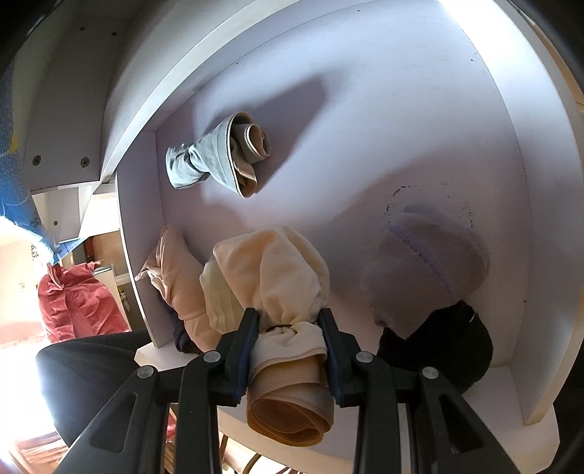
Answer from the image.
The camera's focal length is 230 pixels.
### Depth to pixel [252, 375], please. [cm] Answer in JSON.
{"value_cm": 8.2}

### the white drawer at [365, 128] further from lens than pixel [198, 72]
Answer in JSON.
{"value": false}

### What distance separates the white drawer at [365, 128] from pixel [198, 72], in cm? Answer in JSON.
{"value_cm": 19.2}

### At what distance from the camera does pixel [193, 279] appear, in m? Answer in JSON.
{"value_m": 0.240}

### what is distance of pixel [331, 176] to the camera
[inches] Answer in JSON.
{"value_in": 6.2}

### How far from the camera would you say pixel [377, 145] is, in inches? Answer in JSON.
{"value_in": 5.3}

